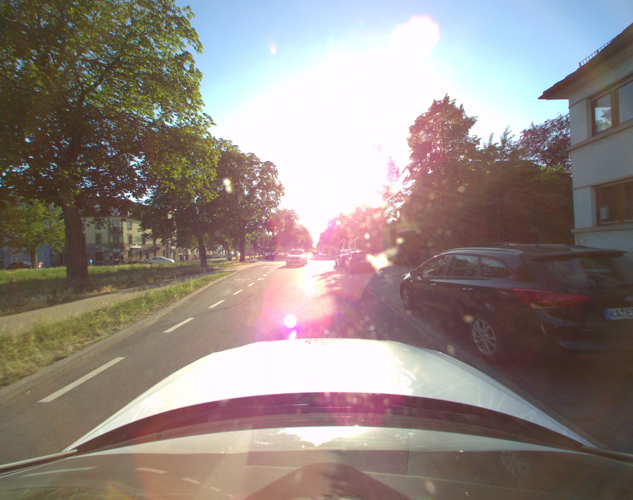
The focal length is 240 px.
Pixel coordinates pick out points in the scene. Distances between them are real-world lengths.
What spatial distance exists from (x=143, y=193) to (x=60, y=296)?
5539 millimetres

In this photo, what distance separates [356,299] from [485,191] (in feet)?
38.2

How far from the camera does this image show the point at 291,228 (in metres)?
67.9

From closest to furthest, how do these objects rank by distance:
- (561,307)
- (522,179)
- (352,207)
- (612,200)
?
(561,307) < (612,200) < (522,179) < (352,207)

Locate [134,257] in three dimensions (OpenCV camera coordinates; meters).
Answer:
(-47.97, 2.31, 60.97)

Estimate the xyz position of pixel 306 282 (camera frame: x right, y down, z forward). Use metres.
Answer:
(-0.70, 1.58, 11.18)

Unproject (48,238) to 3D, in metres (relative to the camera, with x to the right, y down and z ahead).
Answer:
(-30.77, -1.17, 26.76)

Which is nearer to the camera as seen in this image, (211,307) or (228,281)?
(211,307)

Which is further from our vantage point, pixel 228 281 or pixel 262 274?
pixel 262 274

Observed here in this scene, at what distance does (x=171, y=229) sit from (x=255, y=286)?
10.5 m

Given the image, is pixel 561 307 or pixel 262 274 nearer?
pixel 561 307

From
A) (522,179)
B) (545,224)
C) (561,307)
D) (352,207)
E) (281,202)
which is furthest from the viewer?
(352,207)

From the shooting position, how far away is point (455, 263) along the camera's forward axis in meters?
4.09

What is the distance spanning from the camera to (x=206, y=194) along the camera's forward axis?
12.0m

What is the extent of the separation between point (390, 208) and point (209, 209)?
23.9 meters

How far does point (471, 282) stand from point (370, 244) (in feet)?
77.3

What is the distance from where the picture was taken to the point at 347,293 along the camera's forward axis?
822 centimetres

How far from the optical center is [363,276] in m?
12.8

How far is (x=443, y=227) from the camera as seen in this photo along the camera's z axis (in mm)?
14234

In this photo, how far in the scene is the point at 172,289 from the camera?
831 centimetres

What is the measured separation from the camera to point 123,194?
33.1 ft

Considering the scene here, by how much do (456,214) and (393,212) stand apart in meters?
13.3

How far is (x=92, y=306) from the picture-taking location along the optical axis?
21.7 feet
